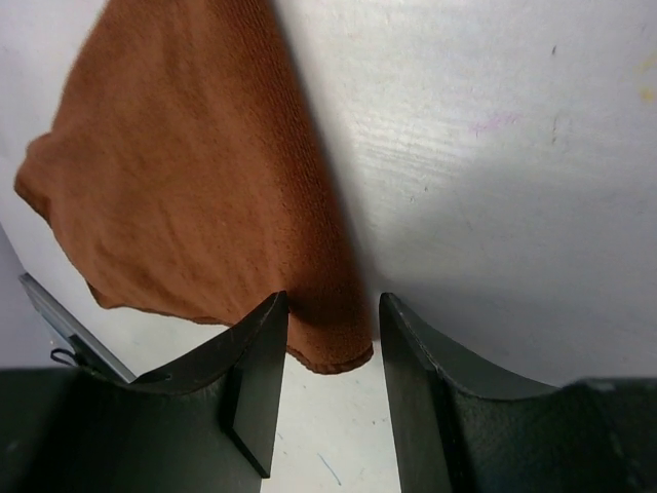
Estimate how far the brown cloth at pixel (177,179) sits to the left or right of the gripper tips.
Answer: Maybe 2.9 in left.
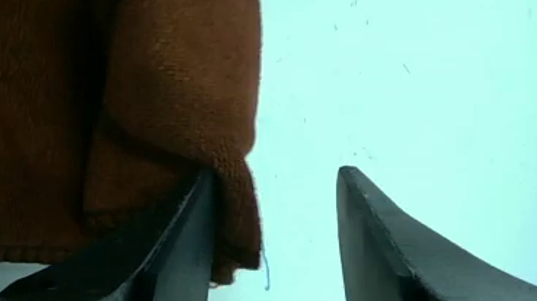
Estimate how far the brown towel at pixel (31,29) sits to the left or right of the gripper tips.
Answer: Maybe 2.6 in left.
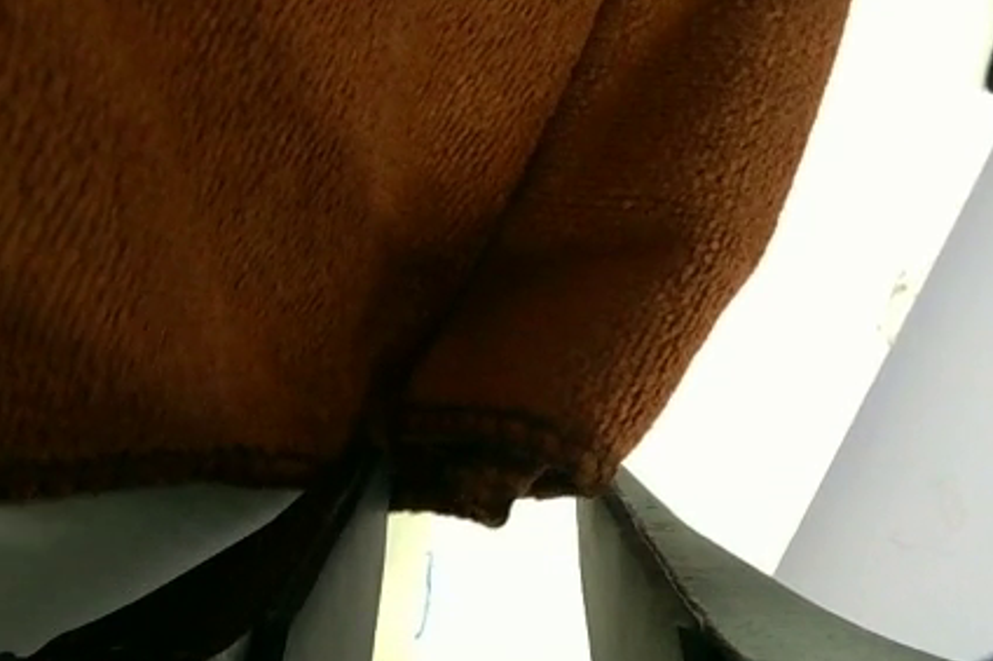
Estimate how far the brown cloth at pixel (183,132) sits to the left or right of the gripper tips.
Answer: Maybe 1.2 in left.
